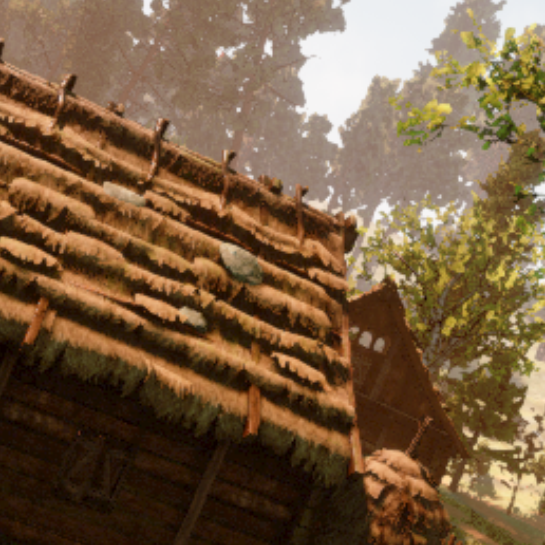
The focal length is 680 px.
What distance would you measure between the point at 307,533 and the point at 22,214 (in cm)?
767

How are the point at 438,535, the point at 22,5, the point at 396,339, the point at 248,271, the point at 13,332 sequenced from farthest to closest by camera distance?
1. the point at 22,5
2. the point at 396,339
3. the point at 438,535
4. the point at 248,271
5. the point at 13,332

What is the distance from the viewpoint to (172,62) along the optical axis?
232ft

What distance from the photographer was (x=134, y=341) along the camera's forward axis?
11437mm

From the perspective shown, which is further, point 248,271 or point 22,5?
point 22,5

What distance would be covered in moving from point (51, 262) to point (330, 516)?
788 centimetres

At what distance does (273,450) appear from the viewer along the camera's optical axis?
41.0 ft

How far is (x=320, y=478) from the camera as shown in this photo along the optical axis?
12424mm

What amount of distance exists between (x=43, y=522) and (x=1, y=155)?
21.7 ft

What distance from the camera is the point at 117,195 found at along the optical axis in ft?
42.7

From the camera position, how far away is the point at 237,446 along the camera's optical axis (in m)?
12.2

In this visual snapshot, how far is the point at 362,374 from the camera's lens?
27177 millimetres

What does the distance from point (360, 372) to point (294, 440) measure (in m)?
14.8

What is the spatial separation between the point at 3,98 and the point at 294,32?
6789 cm

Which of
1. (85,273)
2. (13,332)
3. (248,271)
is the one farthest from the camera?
(248,271)

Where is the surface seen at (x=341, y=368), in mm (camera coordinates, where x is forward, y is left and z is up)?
(13762, -1205, -1835)

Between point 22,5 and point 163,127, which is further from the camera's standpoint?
point 22,5

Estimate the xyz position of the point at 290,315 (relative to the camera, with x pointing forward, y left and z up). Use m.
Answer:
(13.78, -0.24, -0.83)

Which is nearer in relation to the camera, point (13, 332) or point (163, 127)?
point (13, 332)

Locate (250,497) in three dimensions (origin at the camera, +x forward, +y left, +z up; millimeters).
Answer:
(12428, 507, -3983)

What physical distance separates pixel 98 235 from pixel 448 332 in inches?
895

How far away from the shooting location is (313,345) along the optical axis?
13536mm

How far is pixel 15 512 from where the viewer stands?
1100cm
